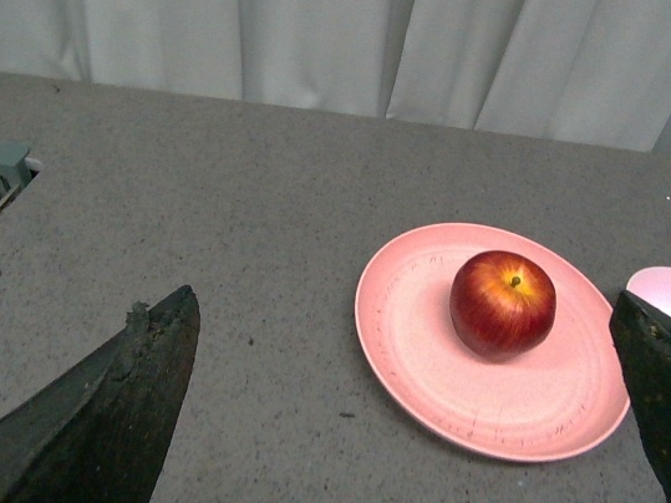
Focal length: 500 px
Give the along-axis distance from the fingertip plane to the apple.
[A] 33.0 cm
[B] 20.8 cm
[B] 20.8 cm

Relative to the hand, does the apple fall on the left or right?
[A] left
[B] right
[B] right

